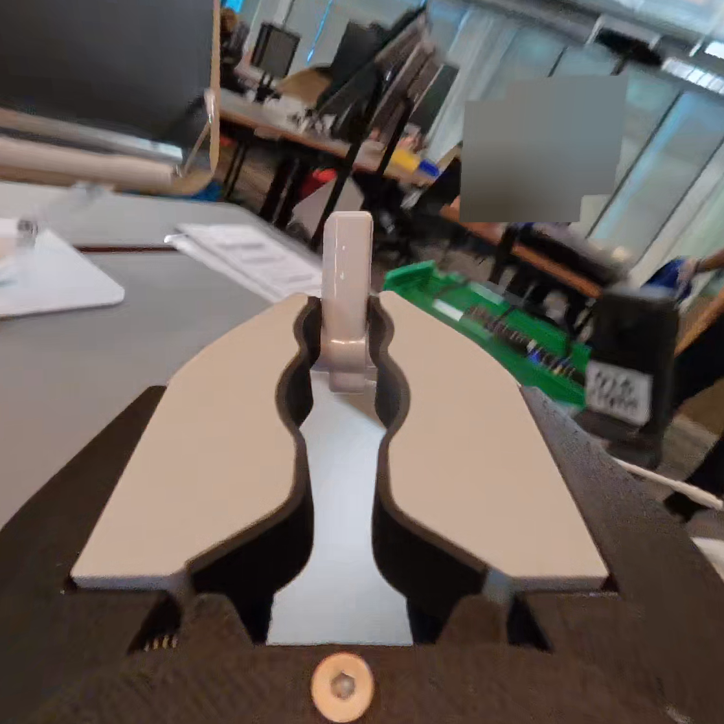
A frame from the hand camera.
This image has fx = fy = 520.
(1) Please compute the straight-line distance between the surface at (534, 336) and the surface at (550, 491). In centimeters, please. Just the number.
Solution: 72
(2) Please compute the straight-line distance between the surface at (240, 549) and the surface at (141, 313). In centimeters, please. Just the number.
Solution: 48
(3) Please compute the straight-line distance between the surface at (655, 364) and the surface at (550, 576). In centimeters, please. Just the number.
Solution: 27
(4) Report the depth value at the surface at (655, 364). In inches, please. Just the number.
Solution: 12
